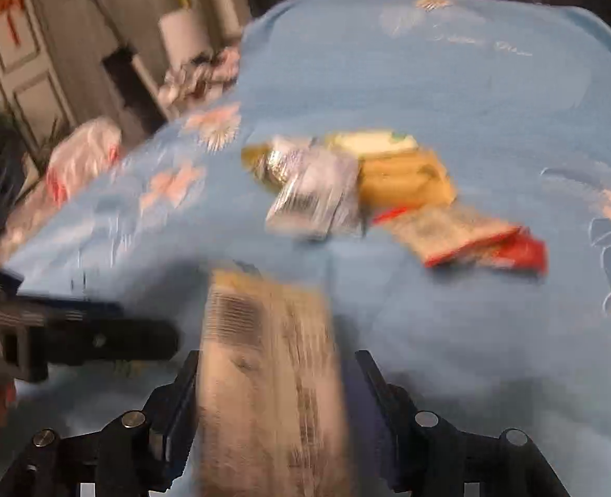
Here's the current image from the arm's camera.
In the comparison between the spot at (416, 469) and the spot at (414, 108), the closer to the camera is the spot at (416, 469).
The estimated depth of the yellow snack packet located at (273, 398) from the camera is 10 centimeters.
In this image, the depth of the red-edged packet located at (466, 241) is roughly 17 centimeters.
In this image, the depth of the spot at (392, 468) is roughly 6 centimeters.
